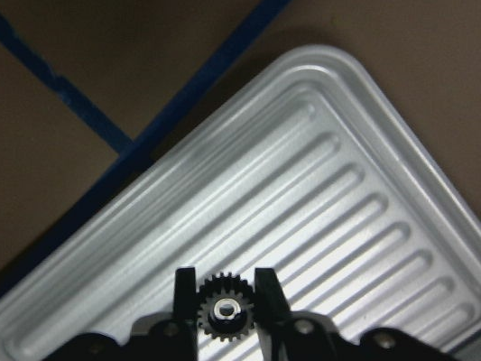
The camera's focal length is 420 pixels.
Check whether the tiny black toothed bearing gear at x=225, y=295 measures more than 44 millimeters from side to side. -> no
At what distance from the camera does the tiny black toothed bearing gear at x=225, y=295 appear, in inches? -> 5.5 inches
